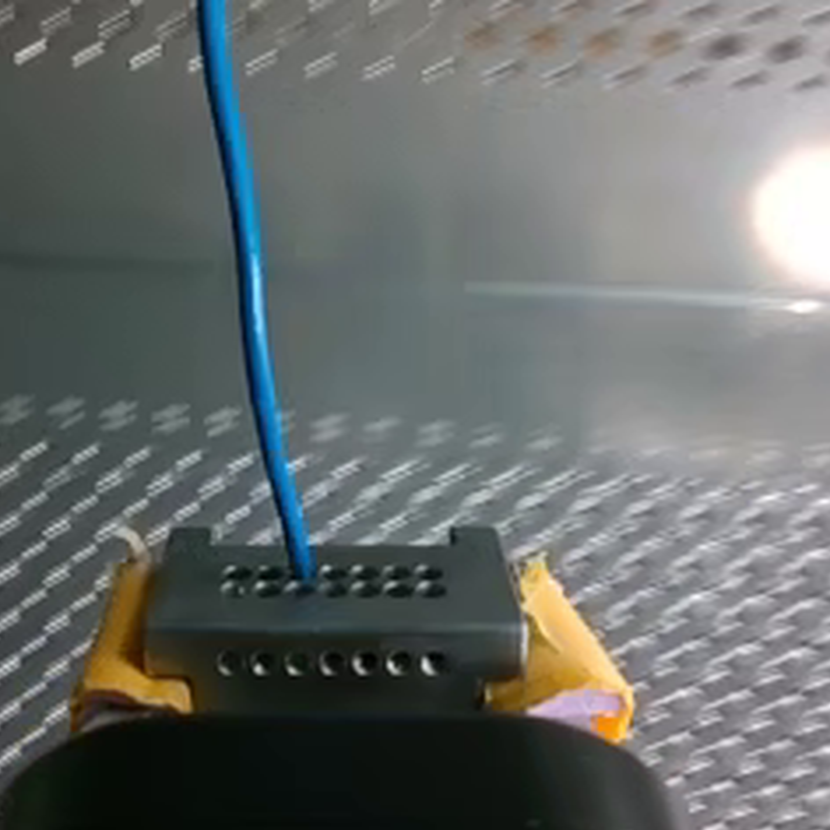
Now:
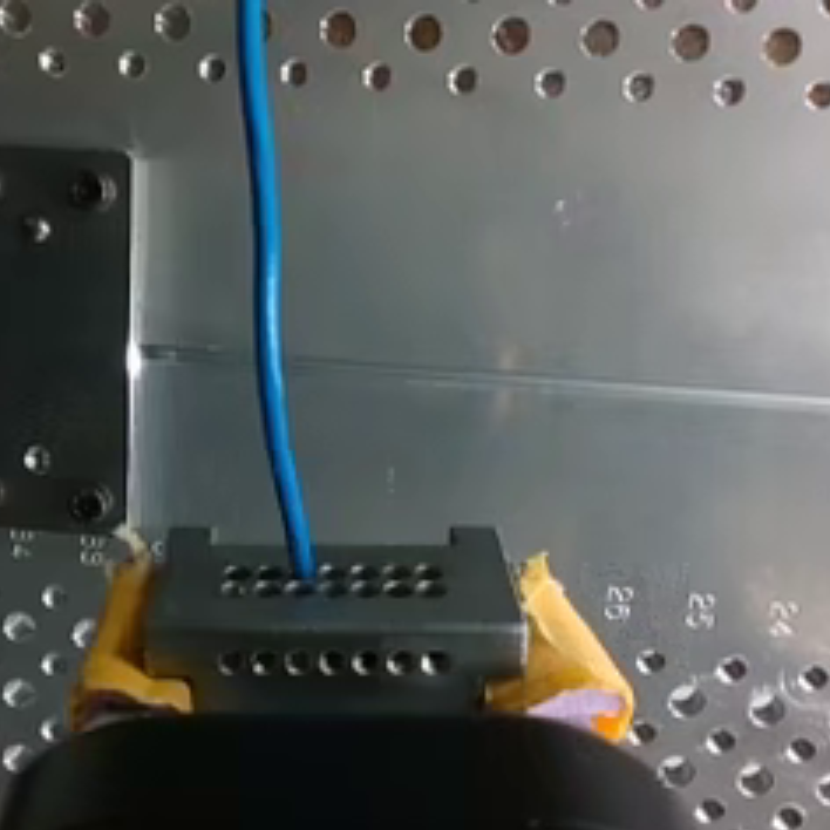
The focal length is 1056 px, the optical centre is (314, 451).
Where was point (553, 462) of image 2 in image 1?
[65, 323]
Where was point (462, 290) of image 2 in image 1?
out of view
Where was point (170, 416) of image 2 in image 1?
out of view
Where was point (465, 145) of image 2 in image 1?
out of view
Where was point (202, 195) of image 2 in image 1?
out of view
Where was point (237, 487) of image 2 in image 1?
out of view
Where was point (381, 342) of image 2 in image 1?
out of view
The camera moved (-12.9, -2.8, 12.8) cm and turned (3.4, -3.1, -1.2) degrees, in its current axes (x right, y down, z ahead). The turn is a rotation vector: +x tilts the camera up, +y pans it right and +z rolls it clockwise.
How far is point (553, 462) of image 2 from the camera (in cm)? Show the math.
Same point in image 1: (65, 323)
Lens distortion: small
Without the rotation = (65, 323) rotated by (-3.4, 3.1, 1.2) degrees = (128, 383)
Disparity in x = 128 - 553 = -425 px
Pixels from centre = 128 - 314 = -186 px
Depth = (focal length · move right - pixels from centre · move ahead) / disparity = (1056 · (-12.9) - (-186) · 12.8) / (-425) = (-13622.4 - (-2380.8)) / (-425) = -11241.6 / (-425) = 26.5 cm
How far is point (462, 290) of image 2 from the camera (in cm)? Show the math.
Same point in image 1: out of view, so can't triangulate
Depth by eye ≈ 25.9 cm
